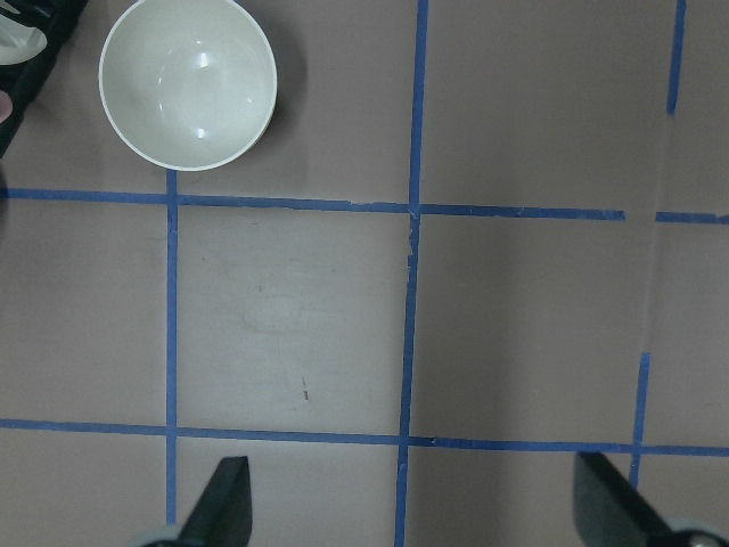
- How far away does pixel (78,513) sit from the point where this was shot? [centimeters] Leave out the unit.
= 56.0
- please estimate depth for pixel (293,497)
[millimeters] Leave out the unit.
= 556
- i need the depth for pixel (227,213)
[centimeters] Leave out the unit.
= 52.4
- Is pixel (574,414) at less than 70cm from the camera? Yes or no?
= Yes
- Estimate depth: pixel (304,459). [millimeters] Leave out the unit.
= 551
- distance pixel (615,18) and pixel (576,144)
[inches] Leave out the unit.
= 4.8
